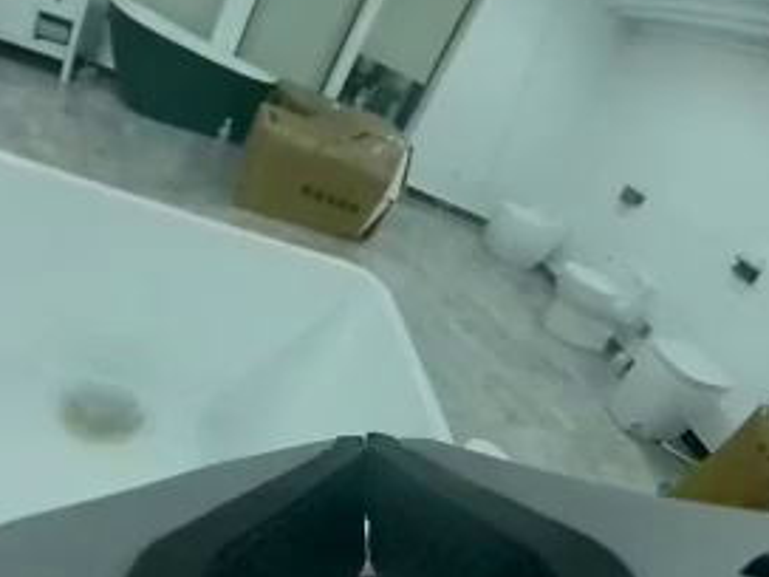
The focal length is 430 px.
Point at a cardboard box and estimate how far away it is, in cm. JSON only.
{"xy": [320, 162], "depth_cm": 222.9}
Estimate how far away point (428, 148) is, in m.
3.985
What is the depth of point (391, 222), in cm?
319.4
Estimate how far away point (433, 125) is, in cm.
389.8
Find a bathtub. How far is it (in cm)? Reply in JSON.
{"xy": [26, 335], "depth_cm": 77.8}
